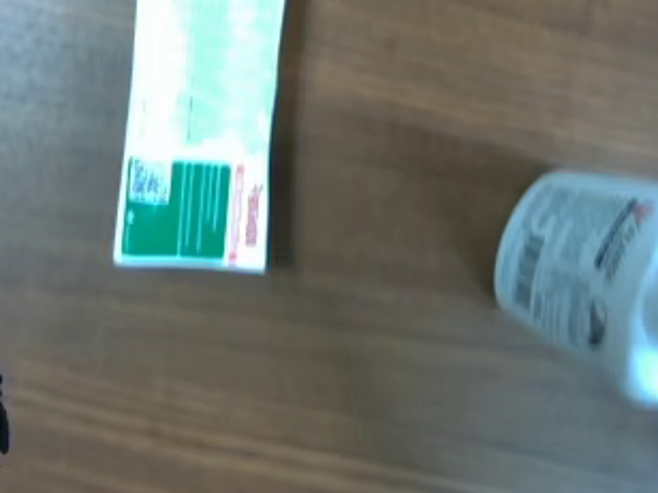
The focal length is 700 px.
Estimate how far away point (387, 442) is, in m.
0.273
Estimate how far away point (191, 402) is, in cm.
26.2
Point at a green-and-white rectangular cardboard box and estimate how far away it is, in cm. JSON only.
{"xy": [208, 86], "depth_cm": 22.8}
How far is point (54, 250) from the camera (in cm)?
25.4
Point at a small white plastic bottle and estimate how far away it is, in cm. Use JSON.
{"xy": [620, 287], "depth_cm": 19.1}
